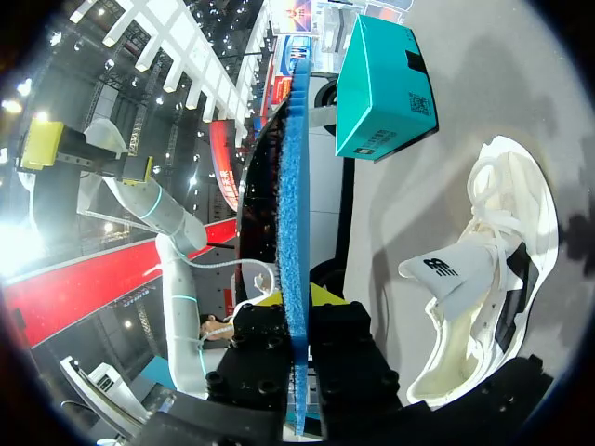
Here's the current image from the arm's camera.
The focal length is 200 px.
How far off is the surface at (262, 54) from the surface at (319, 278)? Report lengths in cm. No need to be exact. ~711 centimeters
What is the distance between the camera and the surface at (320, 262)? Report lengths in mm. ~2629 millimeters
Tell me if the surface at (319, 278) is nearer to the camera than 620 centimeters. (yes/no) yes
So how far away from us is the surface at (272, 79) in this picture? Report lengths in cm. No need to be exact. ~536 centimeters
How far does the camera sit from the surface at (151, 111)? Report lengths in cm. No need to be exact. ~340 centimeters
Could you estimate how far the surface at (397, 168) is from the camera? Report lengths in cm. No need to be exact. ~47 centimeters
